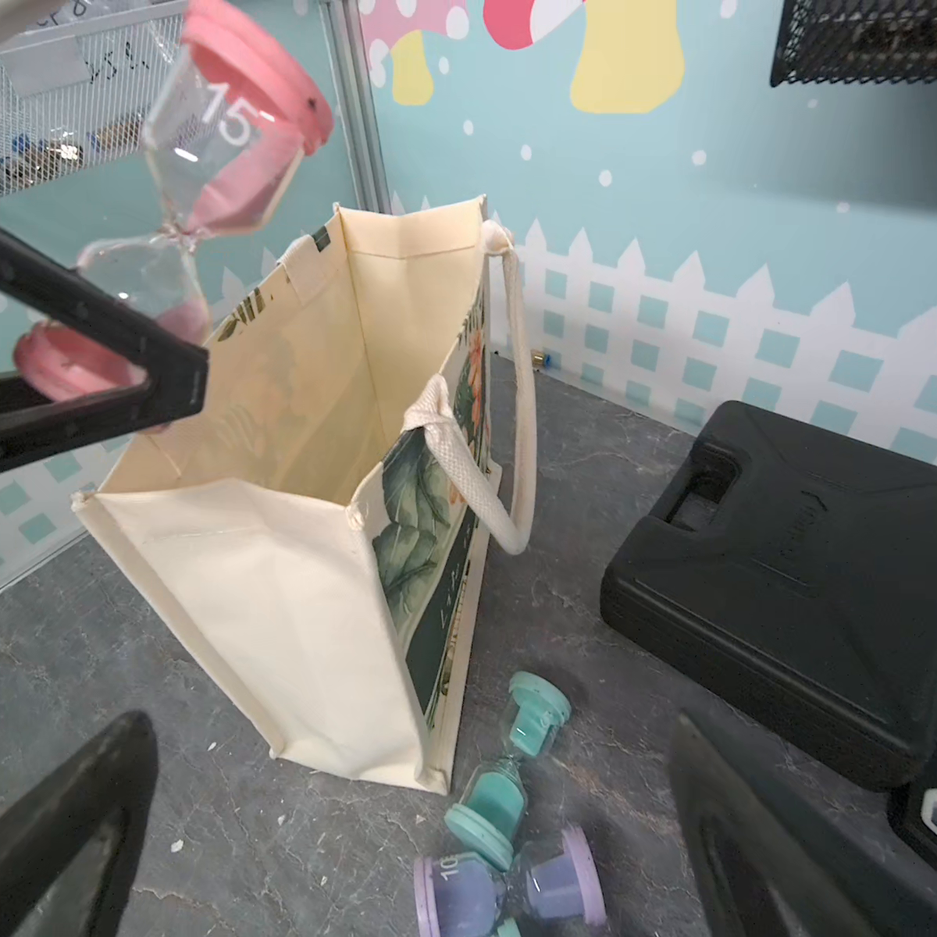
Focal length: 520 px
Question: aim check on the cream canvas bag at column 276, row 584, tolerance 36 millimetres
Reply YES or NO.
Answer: NO

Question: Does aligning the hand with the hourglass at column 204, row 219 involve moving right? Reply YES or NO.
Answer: NO

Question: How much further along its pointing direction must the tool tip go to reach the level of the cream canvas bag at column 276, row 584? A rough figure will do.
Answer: ~12 centimetres

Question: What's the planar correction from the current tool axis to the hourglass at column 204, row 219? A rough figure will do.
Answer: left by 6 centimetres / up by 8 centimetres

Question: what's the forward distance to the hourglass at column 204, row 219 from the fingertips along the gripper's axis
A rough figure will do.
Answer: ~9 centimetres

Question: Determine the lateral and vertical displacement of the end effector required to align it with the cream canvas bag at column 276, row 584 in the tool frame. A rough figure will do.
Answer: left by 6 centimetres / down by 6 centimetres

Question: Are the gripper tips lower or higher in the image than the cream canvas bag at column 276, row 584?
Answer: lower

